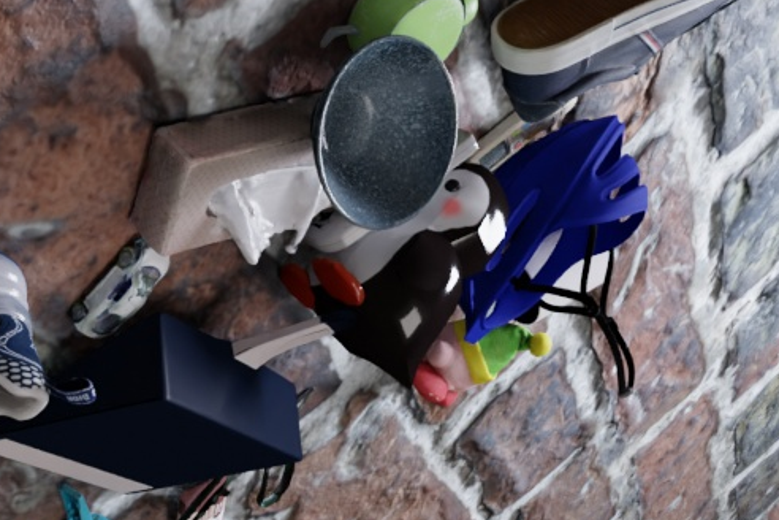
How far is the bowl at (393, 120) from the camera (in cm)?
102.3
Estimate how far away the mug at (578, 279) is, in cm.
143.8
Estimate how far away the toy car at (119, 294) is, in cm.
105.7
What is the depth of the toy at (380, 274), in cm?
120.4
